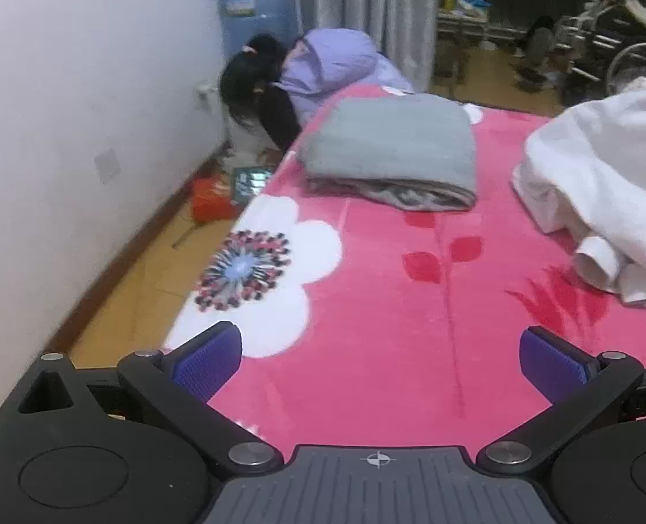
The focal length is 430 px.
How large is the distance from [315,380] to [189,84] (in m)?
1.292

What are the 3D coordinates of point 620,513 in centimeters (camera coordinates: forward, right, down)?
(4.2, 3.8, 3.6)

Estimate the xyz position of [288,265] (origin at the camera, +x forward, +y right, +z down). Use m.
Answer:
(0.498, -0.040, 0.004)

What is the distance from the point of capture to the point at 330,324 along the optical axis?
43.0cm

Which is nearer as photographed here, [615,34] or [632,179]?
[632,179]

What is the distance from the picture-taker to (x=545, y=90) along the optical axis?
205.1 centimetres

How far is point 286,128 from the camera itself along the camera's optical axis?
1.066 meters

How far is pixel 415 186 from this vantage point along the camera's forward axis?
55.1cm

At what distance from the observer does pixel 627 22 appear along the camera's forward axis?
57.20 inches

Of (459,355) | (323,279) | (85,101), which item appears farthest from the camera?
(85,101)

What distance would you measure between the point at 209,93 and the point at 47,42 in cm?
72.8

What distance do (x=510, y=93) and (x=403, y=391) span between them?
2.165 m

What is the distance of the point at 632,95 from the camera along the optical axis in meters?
0.426

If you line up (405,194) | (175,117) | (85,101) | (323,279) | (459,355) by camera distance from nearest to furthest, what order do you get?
1. (459,355)
2. (323,279)
3. (405,194)
4. (85,101)
5. (175,117)

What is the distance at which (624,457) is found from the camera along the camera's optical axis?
0.051 m

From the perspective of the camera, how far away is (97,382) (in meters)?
0.087

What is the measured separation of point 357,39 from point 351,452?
3.674ft

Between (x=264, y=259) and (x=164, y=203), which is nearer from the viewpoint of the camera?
(x=264, y=259)

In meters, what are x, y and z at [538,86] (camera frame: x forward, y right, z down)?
(2.035, 1.161, -0.960)

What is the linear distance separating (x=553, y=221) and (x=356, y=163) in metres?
0.268

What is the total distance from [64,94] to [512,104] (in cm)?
195.0

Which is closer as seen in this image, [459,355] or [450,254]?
[459,355]

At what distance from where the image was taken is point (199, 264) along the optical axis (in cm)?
124.4
